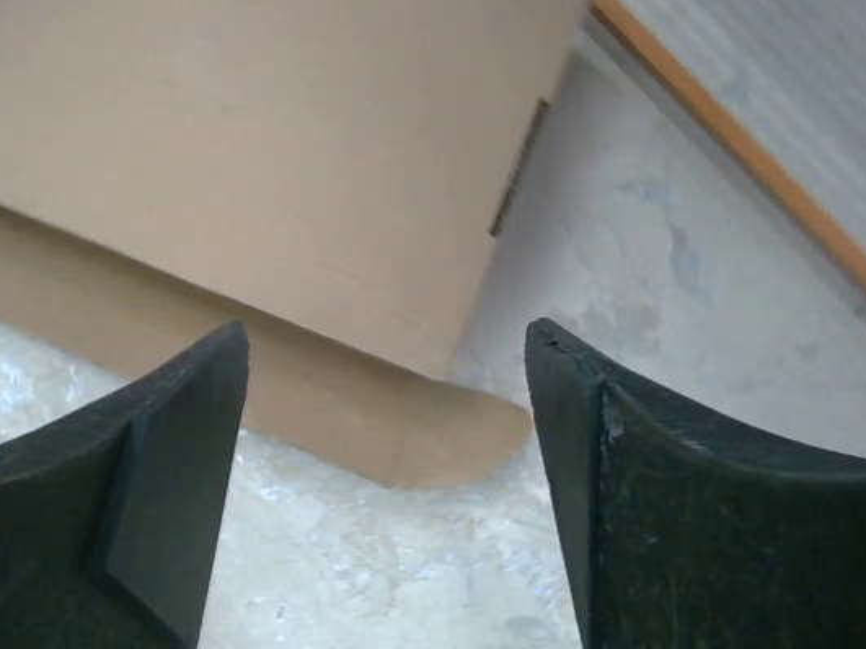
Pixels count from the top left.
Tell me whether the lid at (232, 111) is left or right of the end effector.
Left, I think.
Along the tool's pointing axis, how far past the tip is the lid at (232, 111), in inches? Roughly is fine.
5 inches in the pointing direction.
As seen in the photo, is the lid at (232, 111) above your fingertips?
Yes.
